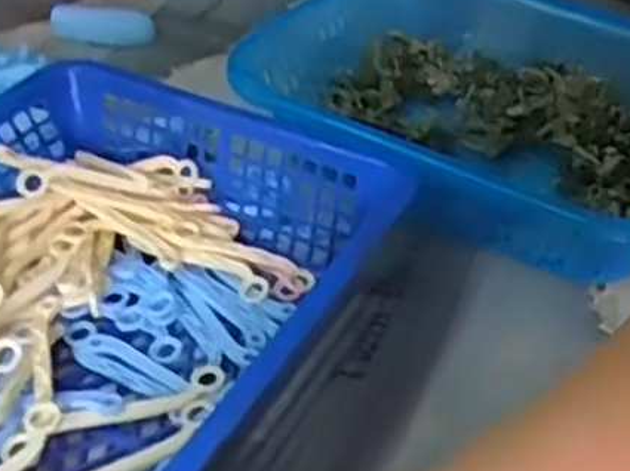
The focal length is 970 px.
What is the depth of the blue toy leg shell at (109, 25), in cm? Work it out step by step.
Opposite edges: (49, 20), (155, 30)
Physical span ≈ 7.0 cm
Apparent span = √((155 - 49)² + (30 - 20)²) = 106 px
Distance = focal length × physical span / apparent span = 970 × 7.0 / 106 = 64.1 cm
